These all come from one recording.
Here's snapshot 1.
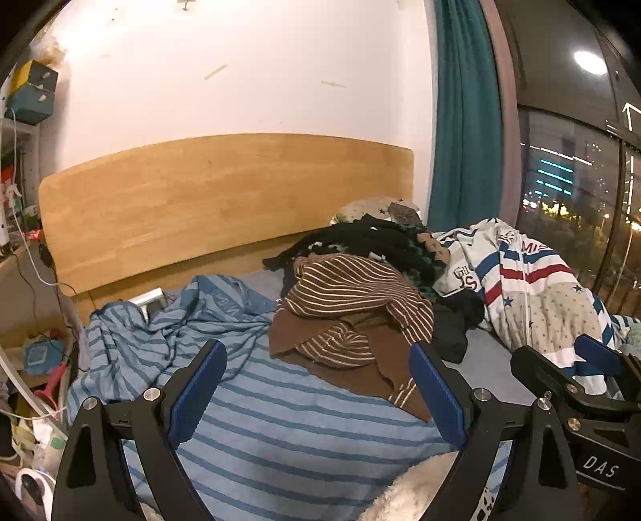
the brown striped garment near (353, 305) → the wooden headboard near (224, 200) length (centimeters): 47.5
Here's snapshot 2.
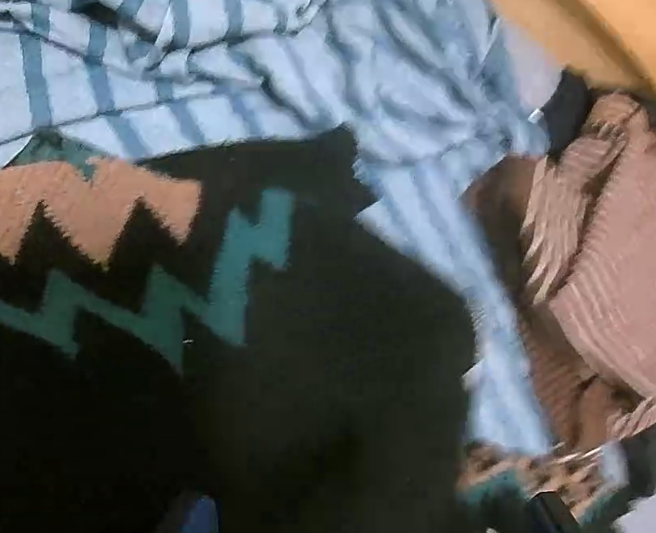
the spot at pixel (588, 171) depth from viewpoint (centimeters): 48.2
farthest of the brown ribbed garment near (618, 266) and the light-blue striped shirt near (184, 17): brown ribbed garment
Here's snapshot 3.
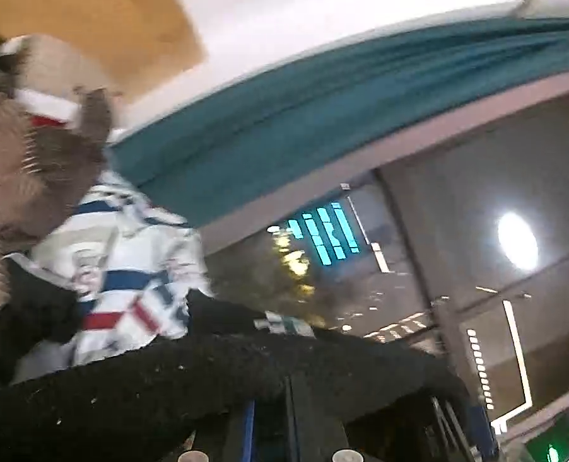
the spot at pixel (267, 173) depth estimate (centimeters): 116.4
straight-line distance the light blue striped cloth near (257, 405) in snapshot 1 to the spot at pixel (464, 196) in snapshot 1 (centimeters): 114.9
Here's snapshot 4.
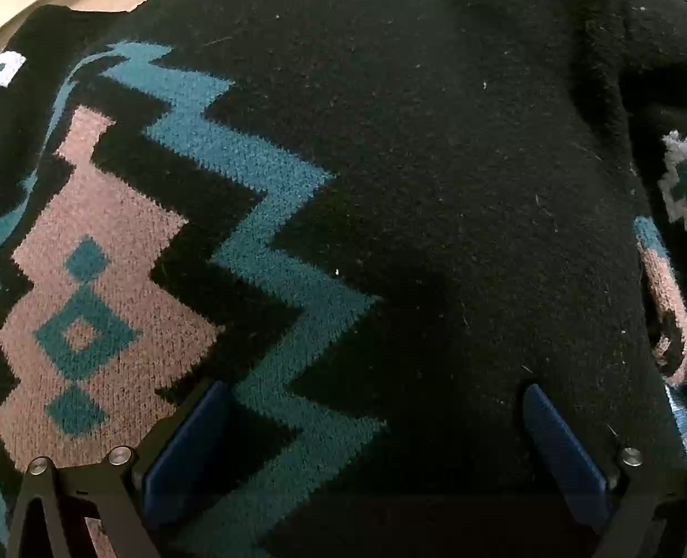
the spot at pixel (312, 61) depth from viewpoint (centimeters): 12.9
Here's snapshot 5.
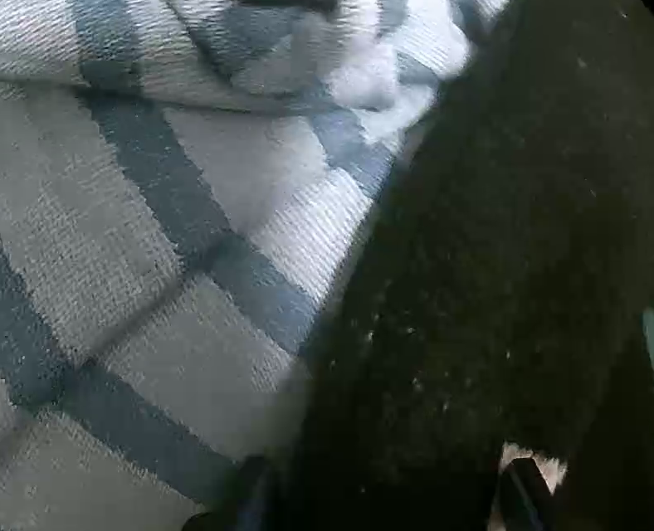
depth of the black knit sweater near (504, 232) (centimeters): 13.3
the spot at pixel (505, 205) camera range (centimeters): 13.5
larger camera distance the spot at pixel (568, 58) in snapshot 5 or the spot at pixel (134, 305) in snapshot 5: spot at pixel (568, 58) in snapshot 5
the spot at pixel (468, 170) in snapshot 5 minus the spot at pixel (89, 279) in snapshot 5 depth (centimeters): 4.3
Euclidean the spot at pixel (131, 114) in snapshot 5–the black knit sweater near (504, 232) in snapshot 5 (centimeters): 9.8
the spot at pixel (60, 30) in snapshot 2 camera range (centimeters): 26.1
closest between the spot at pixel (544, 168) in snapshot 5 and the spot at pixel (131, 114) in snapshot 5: spot at pixel (131, 114) in snapshot 5
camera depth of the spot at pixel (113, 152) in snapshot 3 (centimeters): 117.5
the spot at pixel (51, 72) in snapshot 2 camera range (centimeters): 26.3
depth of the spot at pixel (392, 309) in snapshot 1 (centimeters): 49.1
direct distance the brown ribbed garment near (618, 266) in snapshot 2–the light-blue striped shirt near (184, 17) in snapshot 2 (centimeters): 43.7
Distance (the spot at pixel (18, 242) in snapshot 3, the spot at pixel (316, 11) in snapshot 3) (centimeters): 110.4
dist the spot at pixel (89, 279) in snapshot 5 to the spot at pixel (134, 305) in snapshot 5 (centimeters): 1.1
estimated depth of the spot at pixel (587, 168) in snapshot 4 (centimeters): 12.0
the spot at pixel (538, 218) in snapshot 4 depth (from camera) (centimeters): 11.3
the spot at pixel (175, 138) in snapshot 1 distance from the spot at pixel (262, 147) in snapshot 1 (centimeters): 27.2
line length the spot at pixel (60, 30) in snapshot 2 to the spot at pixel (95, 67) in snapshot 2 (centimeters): 3.7
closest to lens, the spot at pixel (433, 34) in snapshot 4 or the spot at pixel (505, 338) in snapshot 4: spot at pixel (505, 338) in snapshot 4
